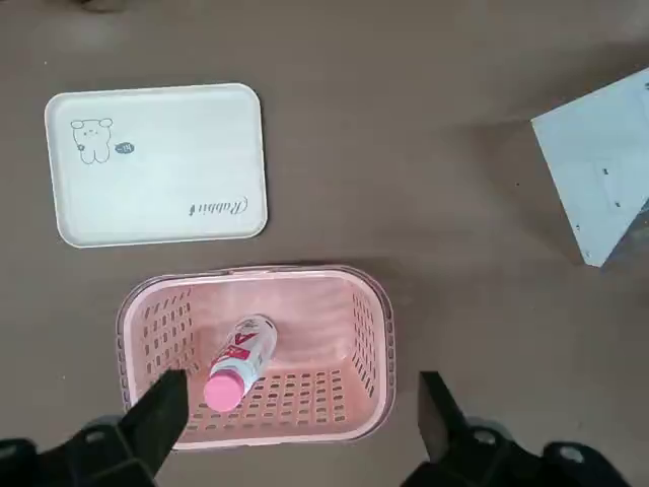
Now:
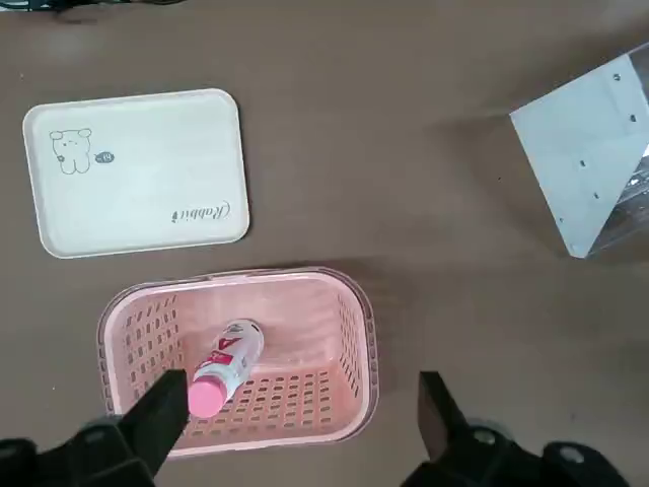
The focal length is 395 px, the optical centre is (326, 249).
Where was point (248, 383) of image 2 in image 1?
[261, 379]
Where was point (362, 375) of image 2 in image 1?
[379, 375]
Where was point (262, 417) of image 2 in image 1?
[275, 413]
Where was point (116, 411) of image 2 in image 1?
[132, 402]
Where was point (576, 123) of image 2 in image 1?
[601, 131]
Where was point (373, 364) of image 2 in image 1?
[391, 364]
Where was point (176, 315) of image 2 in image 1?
[191, 308]
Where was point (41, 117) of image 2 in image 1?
[62, 105]
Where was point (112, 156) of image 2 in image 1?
[131, 147]
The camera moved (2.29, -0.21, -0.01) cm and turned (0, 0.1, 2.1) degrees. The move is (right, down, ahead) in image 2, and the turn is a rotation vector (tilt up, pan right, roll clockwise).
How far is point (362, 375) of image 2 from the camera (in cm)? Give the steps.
Match in image 1: (379, 375)
Lens distortion: small
Without the rotation = (379, 375) rotated by (0, -0.1, -2.1) degrees = (383, 373)
Shift in x = 383 - 362 = 21 px
Pixels from centre = 383 - 326 = 57 px
Depth = (focal length × move right - pixels from centre × move ahead) / shift = (395 × 2.29 - 57 × (-0.01)) / 21 = (904.55 - (-0.57)) / 21 = 905.12 / 21 = 43.1 cm
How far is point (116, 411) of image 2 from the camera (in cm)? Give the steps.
Match in image 1: (132, 402)
Lens distortion: small
Without the rotation = (132, 402) rotated by (0, -0.1, -2.1) degrees = (137, 409)
Shift in x = 137 - 116 = 21 px
Pixels from centre = 137 - 326 = -189 px
Depth = (focal length × move right - pixels from centre × move ahead) / shift = (395 × 2.29 - (-189) × (-0.01)) / 21 = (904.55 - 1.89) / 21 = 902.66 / 21 = 43.0 cm
